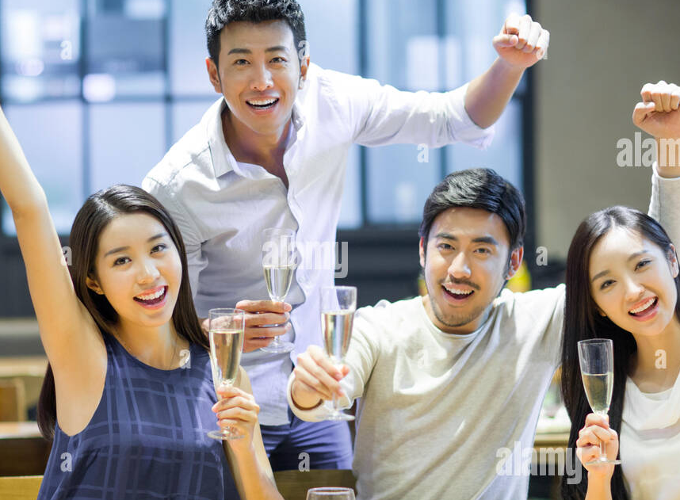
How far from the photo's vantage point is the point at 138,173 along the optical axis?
8313 millimetres

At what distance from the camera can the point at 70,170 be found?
8313 mm

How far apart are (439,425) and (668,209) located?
670 mm

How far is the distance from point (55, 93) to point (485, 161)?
3.38 meters

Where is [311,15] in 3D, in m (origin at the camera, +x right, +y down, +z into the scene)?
(-0.22, -1.80, 8.37)

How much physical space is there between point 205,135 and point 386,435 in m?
0.87

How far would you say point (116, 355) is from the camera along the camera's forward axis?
2072 mm

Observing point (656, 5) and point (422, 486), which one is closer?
point (422, 486)

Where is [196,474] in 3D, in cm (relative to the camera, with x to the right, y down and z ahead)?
(-27, 43, 203)

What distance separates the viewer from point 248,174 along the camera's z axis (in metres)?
2.60

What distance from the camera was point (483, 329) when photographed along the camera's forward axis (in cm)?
235

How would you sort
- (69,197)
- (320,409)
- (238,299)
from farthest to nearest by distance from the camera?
(69,197) → (238,299) → (320,409)

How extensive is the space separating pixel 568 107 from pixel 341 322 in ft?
22.8

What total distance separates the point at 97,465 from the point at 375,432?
2.04 ft

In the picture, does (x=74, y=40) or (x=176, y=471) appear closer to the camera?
(x=176, y=471)

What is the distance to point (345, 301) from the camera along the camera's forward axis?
5.98 ft

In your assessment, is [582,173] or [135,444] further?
[582,173]

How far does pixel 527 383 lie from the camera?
2282 millimetres

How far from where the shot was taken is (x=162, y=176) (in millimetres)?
2624

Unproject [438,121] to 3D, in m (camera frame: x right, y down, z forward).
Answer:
(0.25, -0.33, 2.80)

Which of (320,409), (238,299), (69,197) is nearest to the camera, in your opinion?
(320,409)

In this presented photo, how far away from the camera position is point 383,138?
2.89 meters

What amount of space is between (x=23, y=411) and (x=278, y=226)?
1690 millimetres
